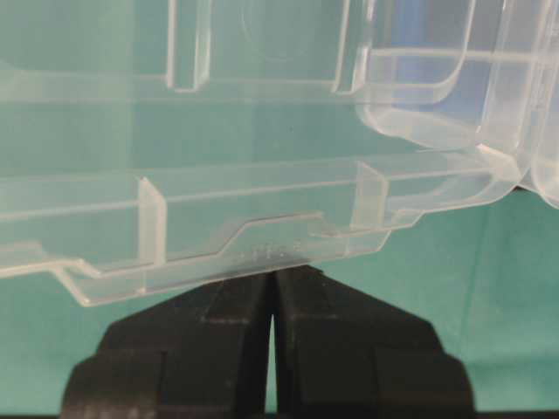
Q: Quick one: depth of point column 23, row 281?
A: 314 mm
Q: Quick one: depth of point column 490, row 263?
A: 418 mm
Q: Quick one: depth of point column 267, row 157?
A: 334 mm
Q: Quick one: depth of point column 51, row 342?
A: 328 mm
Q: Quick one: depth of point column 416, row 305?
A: 407 mm
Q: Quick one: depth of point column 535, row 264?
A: 432 mm
